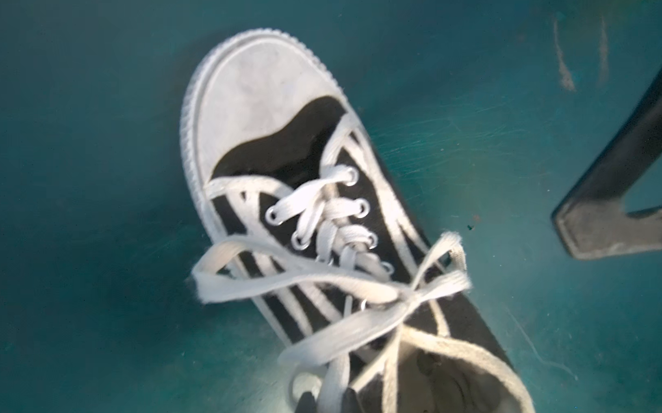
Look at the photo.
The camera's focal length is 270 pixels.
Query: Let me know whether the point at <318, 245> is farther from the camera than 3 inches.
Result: yes
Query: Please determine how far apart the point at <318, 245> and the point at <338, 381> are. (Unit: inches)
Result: 2.0 inches
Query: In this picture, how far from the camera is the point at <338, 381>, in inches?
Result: 3.5 inches
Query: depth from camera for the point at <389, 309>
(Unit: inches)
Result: 3.7 inches
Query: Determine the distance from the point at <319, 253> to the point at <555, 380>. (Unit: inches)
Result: 8.8 inches
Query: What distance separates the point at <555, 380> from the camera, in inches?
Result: 7.8 inches
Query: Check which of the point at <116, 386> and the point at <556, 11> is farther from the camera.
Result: the point at <556, 11>
